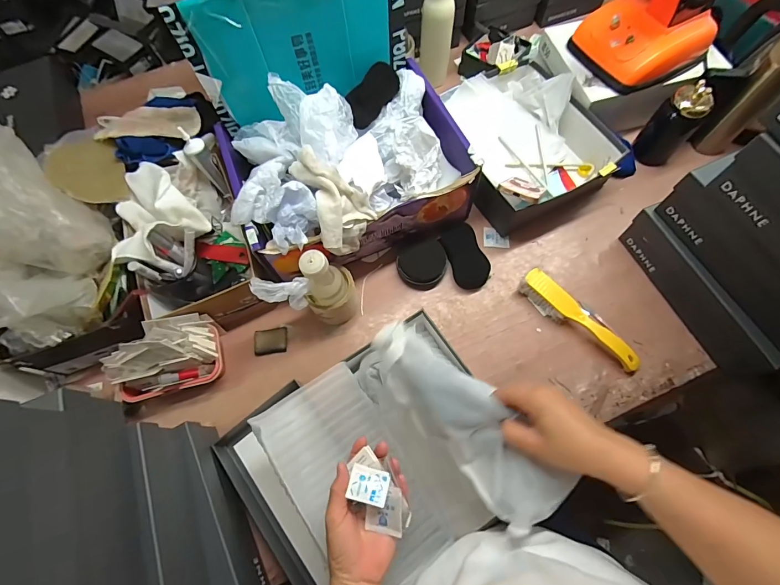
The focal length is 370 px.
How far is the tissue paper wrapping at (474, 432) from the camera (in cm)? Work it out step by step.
Edge pixels: (375, 336), (545, 519)
True size across the line of sight ≈ 29.6 cm
Size in the image = √((545 - 375)² + (519 - 336)²) = 250 px
Distance = focal length · true size / size in the image = 370 · 29.6 / 250 = 43.8 cm
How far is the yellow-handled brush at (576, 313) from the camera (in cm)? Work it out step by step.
Edge pixels: (524, 277), (636, 371)
True size across the line of sight ≈ 25.4 cm
Size in the image = √((636 - 524)² + (371 - 277)²) = 146 px
Distance = focal length · true size / size in the image = 370 · 25.4 / 146 = 64.4 cm
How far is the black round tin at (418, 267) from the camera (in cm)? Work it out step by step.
Edge pixels: (423, 240), (423, 290)
True size across the line of sight ≈ 9.4 cm
Size in the image = 290 - 240 = 50 px
Distance = focal length · true size / size in the image = 370 · 9.4 / 50 = 69.6 cm
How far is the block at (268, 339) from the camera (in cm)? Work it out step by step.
Edge pixels: (253, 341), (287, 341)
True size across the line of sight ≈ 6.2 cm
Size in the image = 287 - 253 = 34 px
Distance = focal length · true size / size in the image = 370 · 6.2 / 34 = 67.5 cm
